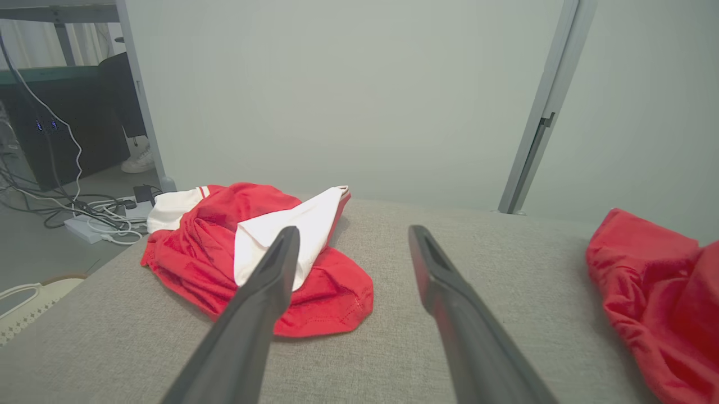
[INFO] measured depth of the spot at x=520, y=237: 36.6 centimeters
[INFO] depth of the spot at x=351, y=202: 43.2 centimeters
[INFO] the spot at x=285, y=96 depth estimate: 65.2 centimeters
